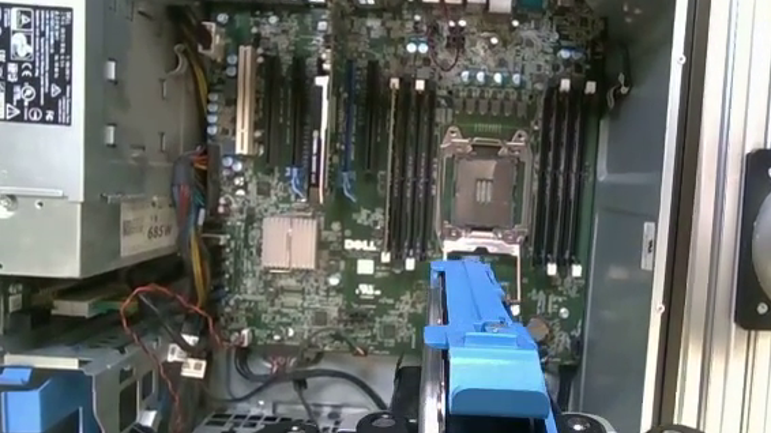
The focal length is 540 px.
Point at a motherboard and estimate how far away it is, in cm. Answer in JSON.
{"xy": [399, 192], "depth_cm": 45.0}
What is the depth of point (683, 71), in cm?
30.1
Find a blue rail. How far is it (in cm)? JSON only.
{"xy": [488, 360], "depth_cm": 11.1}
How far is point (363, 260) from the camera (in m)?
0.457
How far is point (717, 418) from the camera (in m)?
0.495
